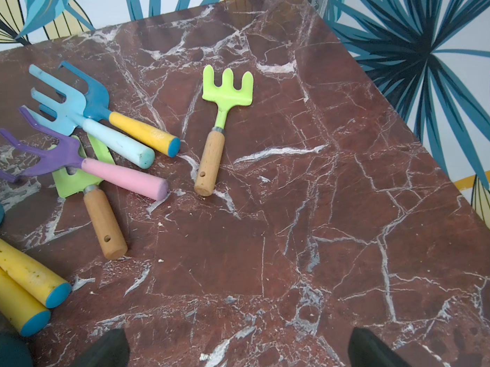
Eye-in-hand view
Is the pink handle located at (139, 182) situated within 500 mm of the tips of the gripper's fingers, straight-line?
Yes.
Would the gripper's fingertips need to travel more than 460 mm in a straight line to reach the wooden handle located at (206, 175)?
No.
